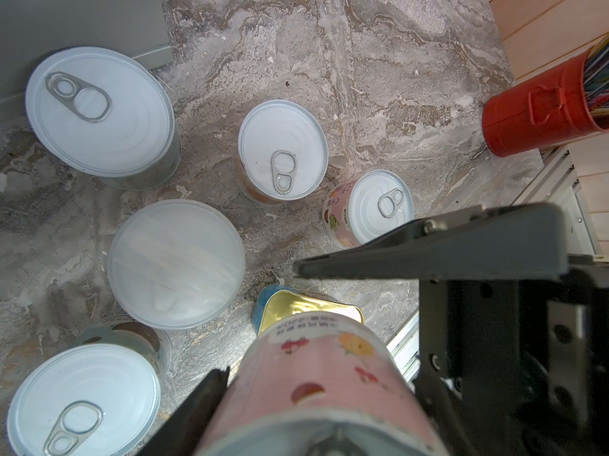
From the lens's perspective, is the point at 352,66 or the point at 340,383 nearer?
the point at 340,383

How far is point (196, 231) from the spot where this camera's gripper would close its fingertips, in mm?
114

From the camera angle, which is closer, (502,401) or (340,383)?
(340,383)

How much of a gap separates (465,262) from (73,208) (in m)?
0.272

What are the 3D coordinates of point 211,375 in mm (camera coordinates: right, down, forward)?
(-32, 49, 91)

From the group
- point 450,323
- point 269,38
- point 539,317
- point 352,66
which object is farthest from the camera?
point 352,66

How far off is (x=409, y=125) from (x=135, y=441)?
15.54 inches

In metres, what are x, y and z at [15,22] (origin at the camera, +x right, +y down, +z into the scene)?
(-0.153, -0.102, 0.148)

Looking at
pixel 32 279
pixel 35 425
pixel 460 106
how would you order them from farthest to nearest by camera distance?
pixel 460 106, pixel 32 279, pixel 35 425

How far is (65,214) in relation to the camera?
0.213 meters

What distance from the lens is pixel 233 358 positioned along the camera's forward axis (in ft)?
0.829

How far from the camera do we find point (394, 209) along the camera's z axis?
9.77 inches

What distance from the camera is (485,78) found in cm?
38.6

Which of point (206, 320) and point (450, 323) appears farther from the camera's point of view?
point (206, 320)

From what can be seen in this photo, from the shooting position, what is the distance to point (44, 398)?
158 millimetres

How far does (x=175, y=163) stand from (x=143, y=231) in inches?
3.48

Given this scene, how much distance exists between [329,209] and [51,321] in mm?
246

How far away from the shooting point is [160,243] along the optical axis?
158 millimetres

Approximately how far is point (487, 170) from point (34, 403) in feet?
1.743

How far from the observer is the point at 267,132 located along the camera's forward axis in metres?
0.207

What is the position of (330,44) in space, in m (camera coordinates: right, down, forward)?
(0.031, -0.196, 0.296)

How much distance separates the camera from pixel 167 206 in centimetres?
16.0

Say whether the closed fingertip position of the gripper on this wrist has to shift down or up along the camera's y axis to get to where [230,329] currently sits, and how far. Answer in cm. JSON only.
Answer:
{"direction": "down", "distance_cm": 4.0}

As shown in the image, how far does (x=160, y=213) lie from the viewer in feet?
0.520

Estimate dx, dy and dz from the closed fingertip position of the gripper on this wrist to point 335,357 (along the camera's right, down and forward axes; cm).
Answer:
(0.4, -1.8, -1.9)

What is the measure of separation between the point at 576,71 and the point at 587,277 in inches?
13.77

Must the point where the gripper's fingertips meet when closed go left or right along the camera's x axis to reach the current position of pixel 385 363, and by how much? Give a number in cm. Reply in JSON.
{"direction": "right", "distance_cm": 2.1}
